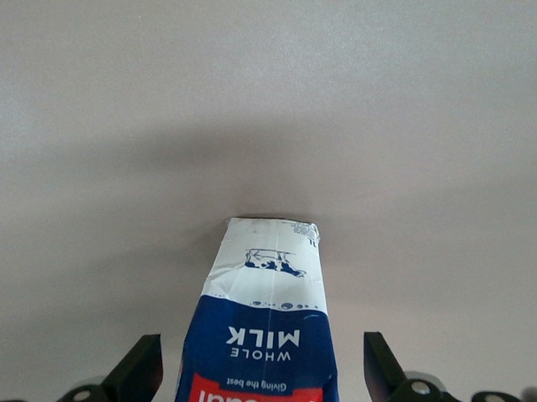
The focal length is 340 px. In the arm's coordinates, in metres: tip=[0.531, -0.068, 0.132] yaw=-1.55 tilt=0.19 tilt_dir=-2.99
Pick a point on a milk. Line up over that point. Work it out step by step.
Milk: pixel (266, 328)
Spot straight below the gripper: (263, 325)
Error right in the image ≈ 0.001 m
Error up in the image ≈ -0.002 m
Image right, in the arm's axes = (cos(yaw), sin(yaw)) = (cos(-1.55), sin(-1.55)) = (0.021, -1.000)
Image up, in the arm's axes = (-sin(yaw), cos(yaw)) = (1.000, 0.021)
Move = error right × image right + error up × image up = 0.001 × (0.021, -1.000) + (-0.002) × (1.000, 0.021) = (-0.002, -0.001) m
Goal = tip + move = (0.531, -0.068) + (-0.002, -0.001) = (0.529, -0.069) m
Distance to move = √((-0.002)² + (-0.001)²) = 0.002 m
Lined up already (within 0.02 m)? 0.002 < 0.02, so yes
